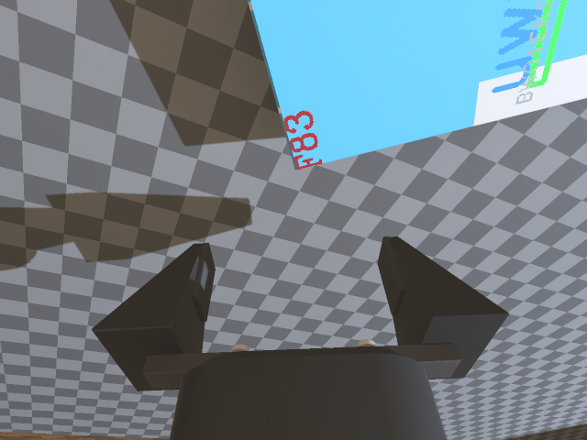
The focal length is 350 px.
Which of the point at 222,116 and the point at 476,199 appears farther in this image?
the point at 476,199

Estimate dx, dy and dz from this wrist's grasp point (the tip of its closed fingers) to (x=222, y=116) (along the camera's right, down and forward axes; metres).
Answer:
(-0.028, -0.052, -0.009)

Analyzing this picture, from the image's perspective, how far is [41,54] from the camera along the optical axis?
0.114 meters

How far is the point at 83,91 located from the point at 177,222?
6.6cm

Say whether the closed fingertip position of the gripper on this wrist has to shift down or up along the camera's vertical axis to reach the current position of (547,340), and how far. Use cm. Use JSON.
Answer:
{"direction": "down", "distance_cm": 8.4}

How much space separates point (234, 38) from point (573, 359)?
38.5 cm

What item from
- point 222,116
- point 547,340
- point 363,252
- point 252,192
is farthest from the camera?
point 547,340

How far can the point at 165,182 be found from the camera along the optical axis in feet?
0.495

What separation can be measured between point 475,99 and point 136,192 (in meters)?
0.134

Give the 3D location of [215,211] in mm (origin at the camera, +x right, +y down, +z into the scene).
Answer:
(-36, -4, 164)

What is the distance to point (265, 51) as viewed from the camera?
9.6cm

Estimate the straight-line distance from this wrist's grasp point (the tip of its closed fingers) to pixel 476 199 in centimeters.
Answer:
9.7

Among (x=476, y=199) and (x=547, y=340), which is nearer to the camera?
(x=476, y=199)

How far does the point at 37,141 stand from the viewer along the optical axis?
0.133 metres

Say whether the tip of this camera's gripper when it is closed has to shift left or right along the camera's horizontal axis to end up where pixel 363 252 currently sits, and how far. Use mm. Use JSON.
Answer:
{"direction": "right", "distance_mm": 37}

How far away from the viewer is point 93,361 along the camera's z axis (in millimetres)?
244

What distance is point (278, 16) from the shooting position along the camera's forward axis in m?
0.091

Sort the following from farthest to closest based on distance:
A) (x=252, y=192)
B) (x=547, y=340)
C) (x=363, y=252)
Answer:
(x=547, y=340)
(x=363, y=252)
(x=252, y=192)

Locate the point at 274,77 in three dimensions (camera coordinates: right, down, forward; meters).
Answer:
(-0.005, -0.041, 0.101)

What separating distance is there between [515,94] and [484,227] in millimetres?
94

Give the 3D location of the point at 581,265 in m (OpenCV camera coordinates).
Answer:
(0.178, 0.028, 0.220)

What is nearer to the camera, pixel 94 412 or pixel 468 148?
pixel 468 148

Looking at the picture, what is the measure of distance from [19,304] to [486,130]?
0.252m

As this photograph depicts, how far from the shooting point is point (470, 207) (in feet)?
0.582

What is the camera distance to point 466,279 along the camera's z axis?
218mm

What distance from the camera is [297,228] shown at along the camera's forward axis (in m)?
0.176

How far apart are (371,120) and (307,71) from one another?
2.6 centimetres
